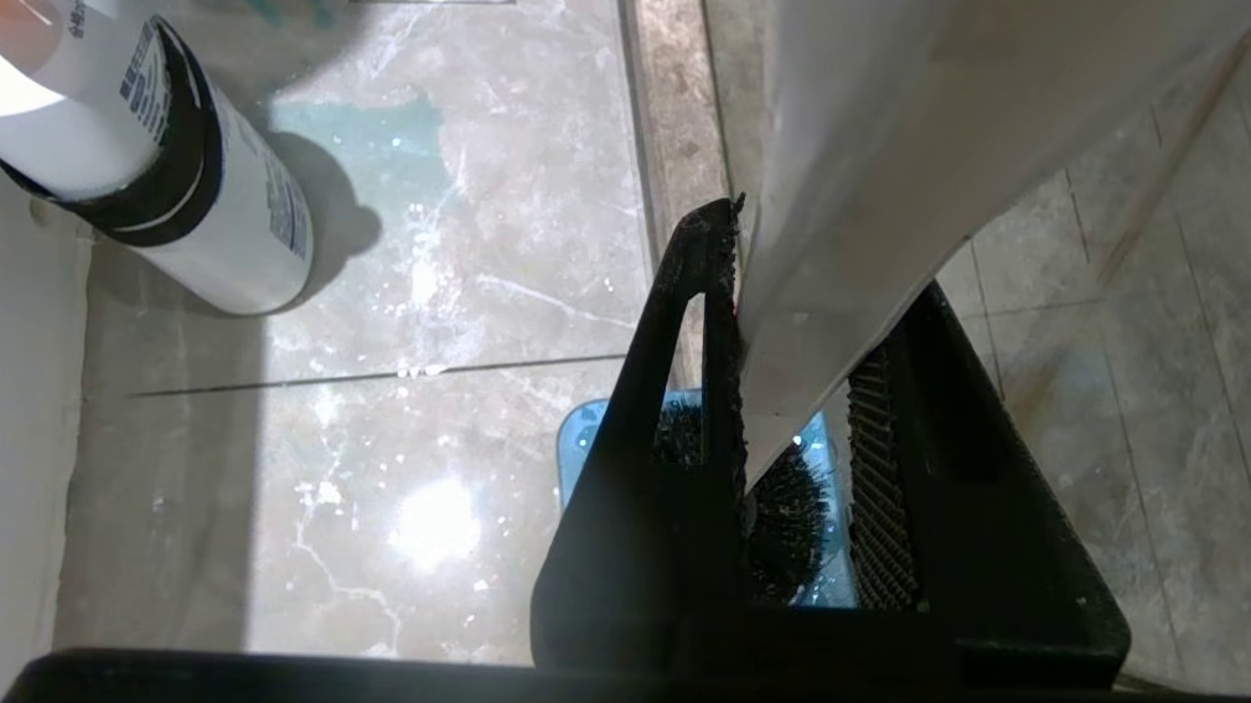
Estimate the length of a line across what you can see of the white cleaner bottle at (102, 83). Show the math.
Physical span ≈ 7.3 cm
Endpoints: (16, 183), (160, 16)
Apparent span = √((160 − 16)² + (183 − 16)²) = 221 px
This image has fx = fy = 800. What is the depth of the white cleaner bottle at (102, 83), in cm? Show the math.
Distance = focal length × physical span ÷ apparent span = 800 × 7.3 ÷ 221 = 26.4 cm
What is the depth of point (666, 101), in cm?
47.3
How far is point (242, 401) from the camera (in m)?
0.421
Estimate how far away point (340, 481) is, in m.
0.421
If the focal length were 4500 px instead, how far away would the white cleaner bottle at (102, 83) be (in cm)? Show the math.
Distance = focal length × physical span ÷ apparent span = 4500 × 7.3 ÷ 221 = 148.6 cm
